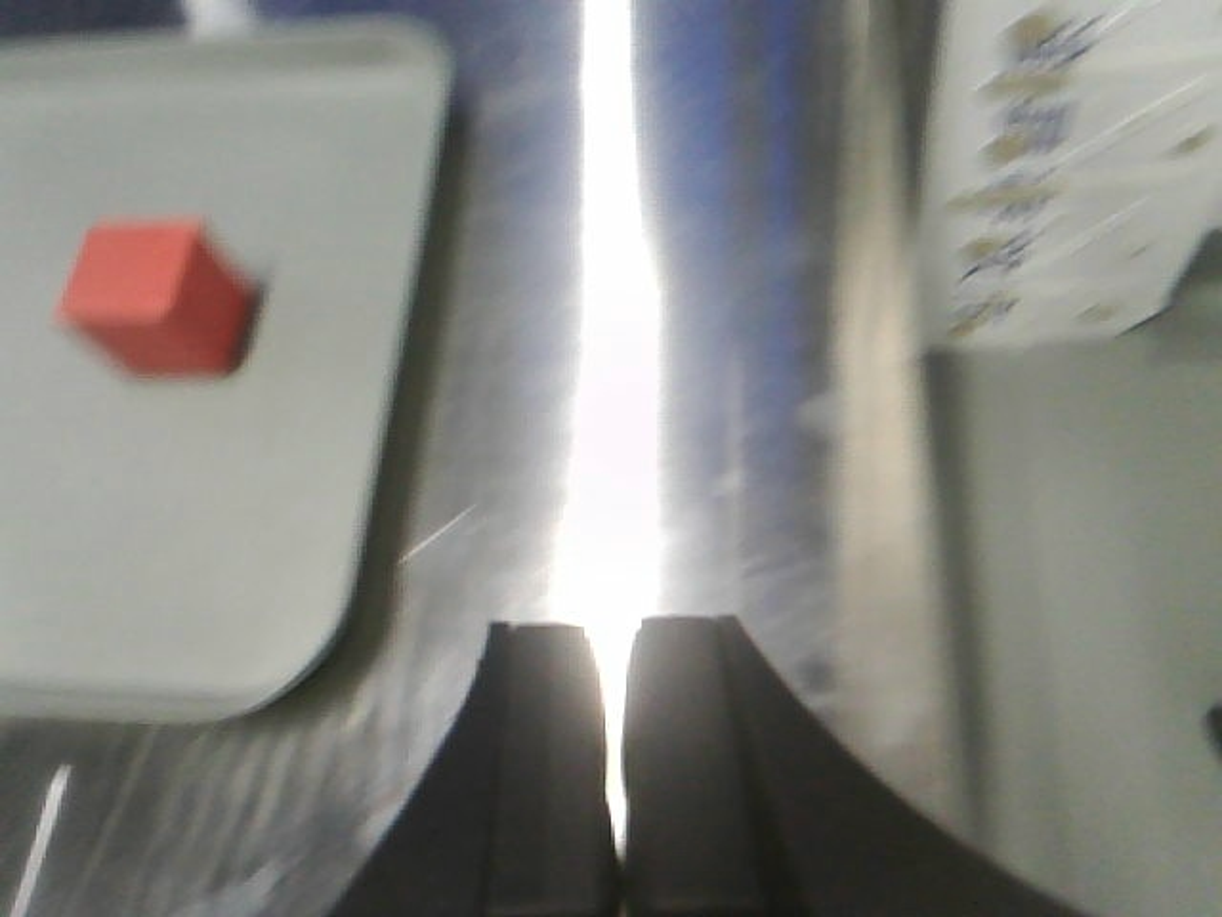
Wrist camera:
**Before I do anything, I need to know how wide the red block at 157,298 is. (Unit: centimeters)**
I'd put it at 5.8cm.

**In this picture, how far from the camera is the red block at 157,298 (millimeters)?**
About 278mm.

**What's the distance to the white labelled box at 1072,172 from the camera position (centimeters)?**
Roughly 87.7cm.

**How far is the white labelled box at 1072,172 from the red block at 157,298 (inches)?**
About 33.2in apart.

